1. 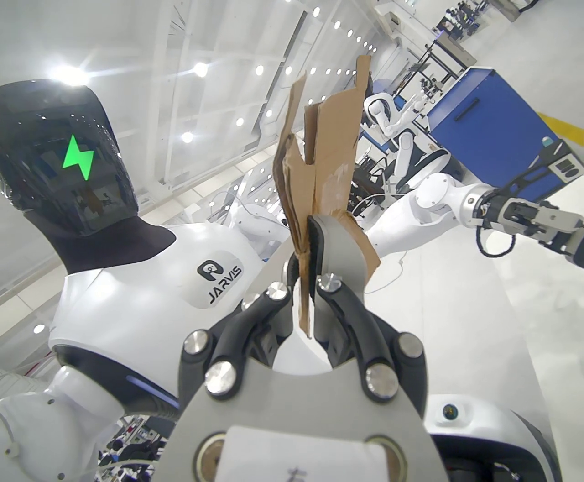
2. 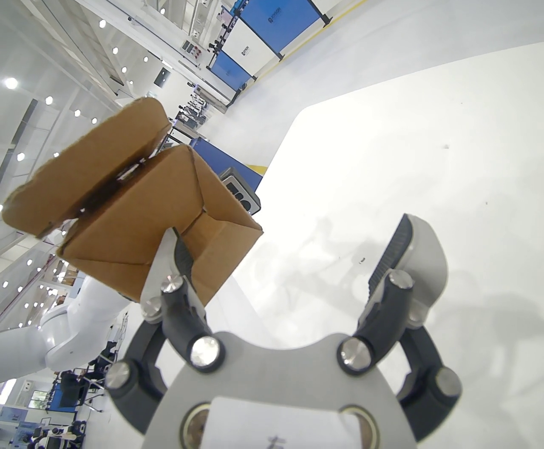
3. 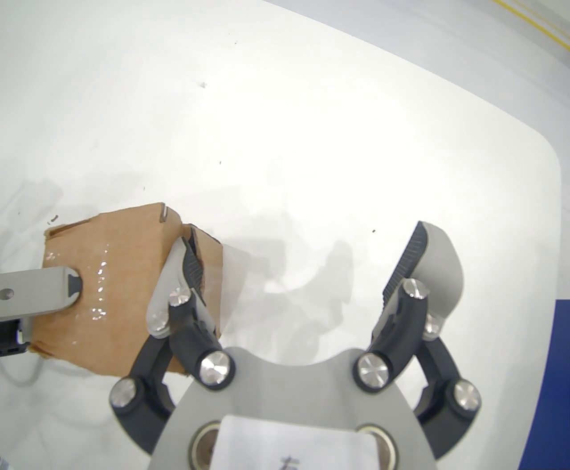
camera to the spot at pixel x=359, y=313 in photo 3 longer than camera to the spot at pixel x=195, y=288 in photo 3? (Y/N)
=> Y
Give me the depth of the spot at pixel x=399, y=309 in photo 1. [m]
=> 1.66 m
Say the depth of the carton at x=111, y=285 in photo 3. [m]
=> 0.11 m
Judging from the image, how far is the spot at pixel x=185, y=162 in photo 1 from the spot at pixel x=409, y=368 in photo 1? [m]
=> 5.85 m
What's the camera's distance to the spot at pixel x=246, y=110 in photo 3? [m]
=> 0.24 m
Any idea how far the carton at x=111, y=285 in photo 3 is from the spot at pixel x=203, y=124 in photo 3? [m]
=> 0.19 m
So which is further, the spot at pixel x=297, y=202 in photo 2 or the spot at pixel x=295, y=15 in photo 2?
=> the spot at pixel x=295, y=15 in photo 2
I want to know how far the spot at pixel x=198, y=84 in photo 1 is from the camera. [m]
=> 4.05 m
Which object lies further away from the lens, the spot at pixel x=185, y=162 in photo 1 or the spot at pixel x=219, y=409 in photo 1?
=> the spot at pixel x=185, y=162 in photo 1
